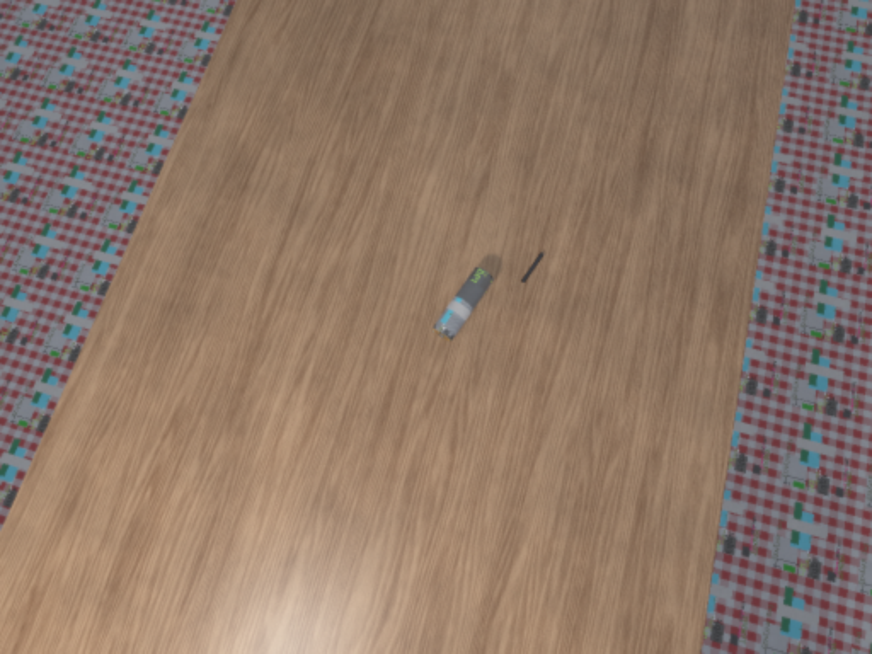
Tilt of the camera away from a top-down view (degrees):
14
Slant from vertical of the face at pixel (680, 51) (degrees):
90
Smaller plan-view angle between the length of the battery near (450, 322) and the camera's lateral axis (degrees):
55
